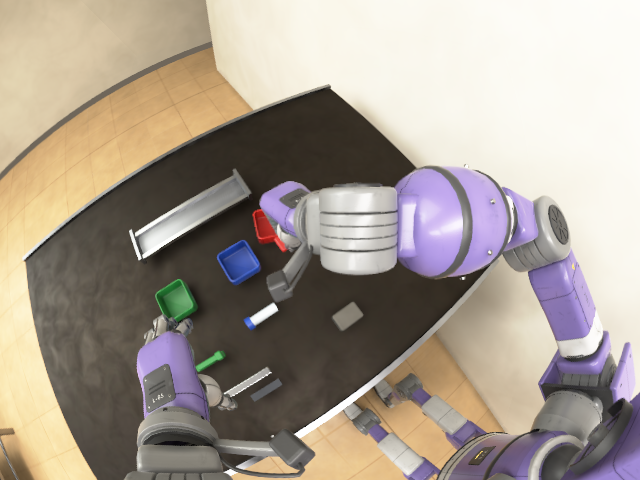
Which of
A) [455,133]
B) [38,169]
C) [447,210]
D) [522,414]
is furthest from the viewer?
[38,169]

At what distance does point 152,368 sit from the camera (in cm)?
19.5

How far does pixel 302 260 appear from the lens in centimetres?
26.6

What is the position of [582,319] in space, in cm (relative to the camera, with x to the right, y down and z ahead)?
(38.1, 11.6, 25.2)

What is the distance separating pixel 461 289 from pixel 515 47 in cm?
61.4

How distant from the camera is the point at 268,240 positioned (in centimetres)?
61.3

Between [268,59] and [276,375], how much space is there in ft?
5.244

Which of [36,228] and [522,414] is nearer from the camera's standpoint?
[522,414]

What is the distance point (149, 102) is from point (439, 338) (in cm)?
302.2

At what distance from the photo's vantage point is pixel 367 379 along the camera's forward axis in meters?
0.525

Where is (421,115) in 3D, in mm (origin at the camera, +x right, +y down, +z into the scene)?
(325, -399, 770)

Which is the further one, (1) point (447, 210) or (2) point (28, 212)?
(2) point (28, 212)

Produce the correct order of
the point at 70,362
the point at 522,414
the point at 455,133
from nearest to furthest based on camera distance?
1. the point at 70,362
2. the point at 455,133
3. the point at 522,414

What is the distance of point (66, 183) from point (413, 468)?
9.476ft

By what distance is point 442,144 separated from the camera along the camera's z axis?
76.6cm

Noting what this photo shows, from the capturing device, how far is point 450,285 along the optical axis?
0.628 metres

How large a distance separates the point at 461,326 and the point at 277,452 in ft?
4.206

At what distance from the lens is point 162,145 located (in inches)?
70.30

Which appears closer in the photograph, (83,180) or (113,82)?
(83,180)

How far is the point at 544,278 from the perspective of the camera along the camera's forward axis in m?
0.295

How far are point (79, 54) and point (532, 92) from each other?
3517 millimetres

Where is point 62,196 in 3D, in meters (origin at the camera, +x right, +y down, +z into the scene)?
(-2.147, -0.363, 1.530)

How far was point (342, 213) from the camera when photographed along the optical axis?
205 mm
